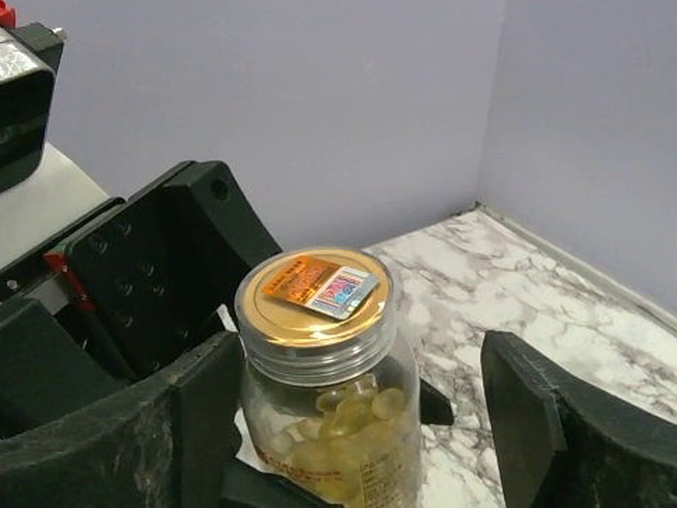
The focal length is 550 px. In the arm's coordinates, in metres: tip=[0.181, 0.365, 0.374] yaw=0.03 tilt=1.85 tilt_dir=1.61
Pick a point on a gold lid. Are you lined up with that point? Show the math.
Gold lid: pixel (284, 324)
Where the gripper would land if it went straight down: (362, 342)
Error right in the picture ≈ -0.018 m
Error up in the picture ≈ -0.014 m (measured in the arm's xy plane; from this camera angle, the point appears above the landing spot)
Picture right, in the arm's axes = (cos(yaw), sin(yaw)) = (cos(0.03), sin(0.03)) = (1.000, 0.030)
Picture up, in the arm's axes = (-sin(yaw), cos(yaw)) = (-0.030, 1.000)
Move = error right · picture right + error up · picture up = -0.018 · (1.000, 0.030) + (-0.014) · (-0.030, 1.000) = (-0.018, -0.015) m
Goal = tip + move = (0.181, 0.365) + (-0.018, -0.015) = (0.163, 0.350) m
Length of the move = √((-0.018)² + (-0.015)²) = 0.023 m
Lined up (within 0.02 m)? 0.023 ≥ 0.02, so no
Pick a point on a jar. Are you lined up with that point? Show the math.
Jar: pixel (331, 383)
Where the gripper would land if it went straight down: (362, 342)
Error right in the picture ≈ -0.007 m
Error up in the picture ≈ -0.020 m
Picture right, in the arm's axes = (cos(yaw), sin(yaw)) = (cos(0.03), sin(0.03)) = (1.000, 0.030)
Picture up, in the arm's axes = (-sin(yaw), cos(yaw)) = (-0.030, 1.000)
Move = error right · picture right + error up · picture up = -0.007 · (1.000, 0.030) + (-0.020) · (-0.030, 1.000) = (-0.006, -0.020) m
Goal = tip + move = (0.181, 0.365) + (-0.006, -0.020) = (0.175, 0.345) m
Length of the move = √((-0.006)² + (-0.020)²) = 0.021 m
Lined up (within 0.02 m)? 0.021 ≥ 0.02, so no
